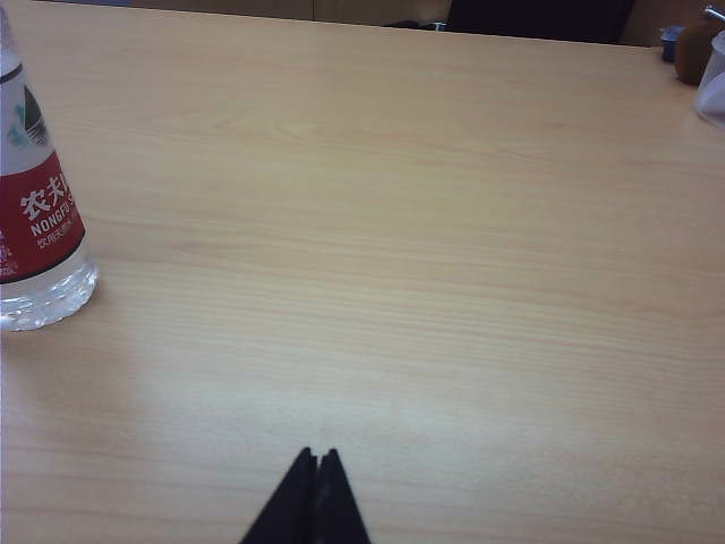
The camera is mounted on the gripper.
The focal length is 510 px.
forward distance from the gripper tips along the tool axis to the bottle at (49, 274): 6.1 inches.
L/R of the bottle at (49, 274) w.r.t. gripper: Left.
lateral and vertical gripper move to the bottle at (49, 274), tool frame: 6.1 inches left and 2.2 inches down.
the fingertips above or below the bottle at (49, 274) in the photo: Below.
